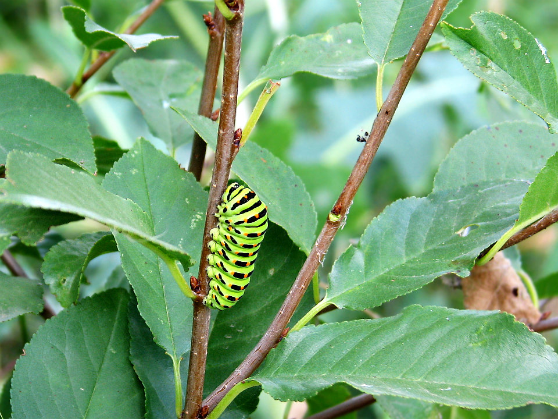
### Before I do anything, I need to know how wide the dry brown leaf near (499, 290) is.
1.7 centimeters.

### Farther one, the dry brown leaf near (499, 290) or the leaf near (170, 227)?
The dry brown leaf.

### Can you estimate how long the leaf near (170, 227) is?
6.0 centimeters.

